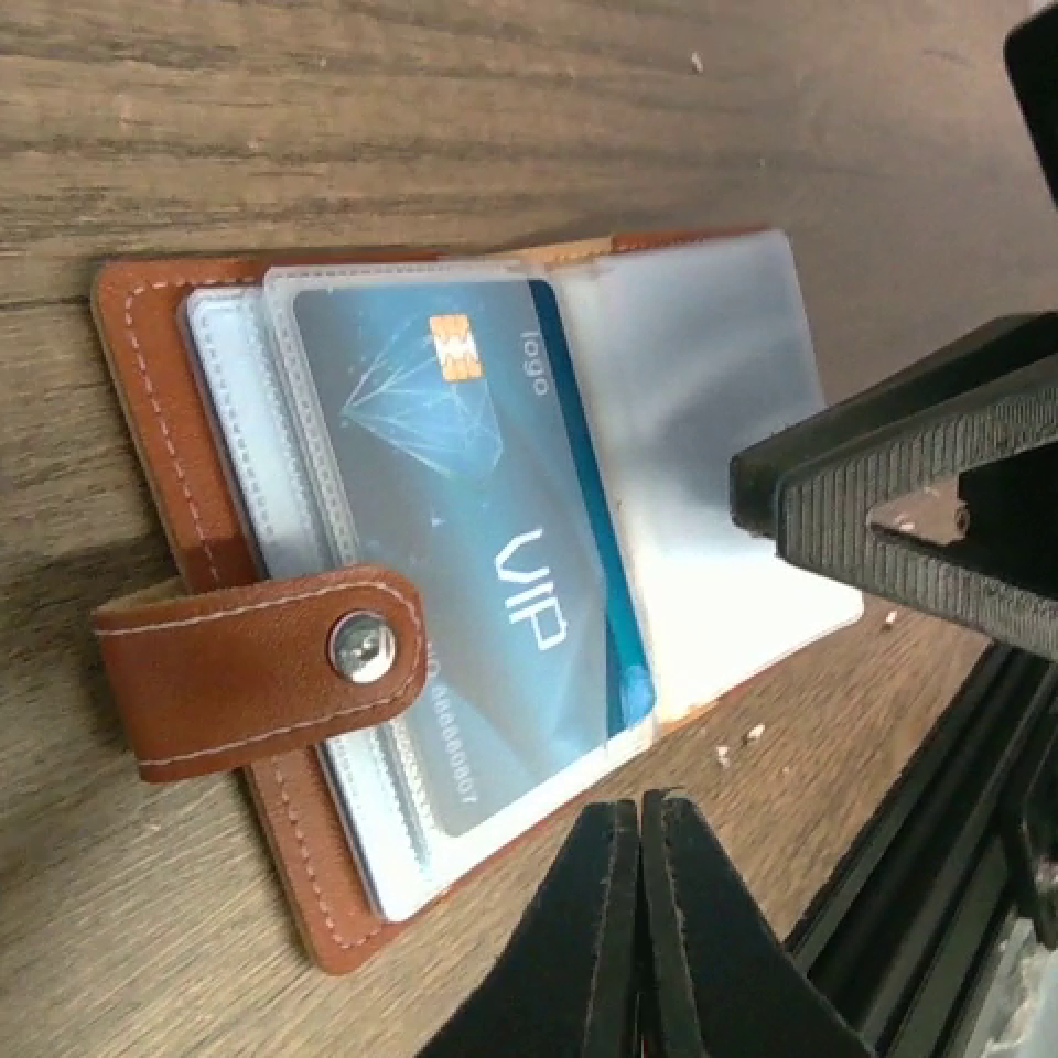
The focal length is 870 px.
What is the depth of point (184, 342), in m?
0.116
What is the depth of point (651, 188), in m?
0.212
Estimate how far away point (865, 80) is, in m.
0.324
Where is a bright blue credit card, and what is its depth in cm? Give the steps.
Pixel: (441, 380)
Edges: (417, 283), (543, 779)
Size in pixels = sqrt((543 - 417)^2 + (779 - 283)^2) = 512 px
Actual size ≈ 8.5 cm
Distance = focal length * actual size / size in pixels = 870 * 8.5 / 512 = 14.4 cm
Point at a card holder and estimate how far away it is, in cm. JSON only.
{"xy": [225, 684], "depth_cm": 10.4}
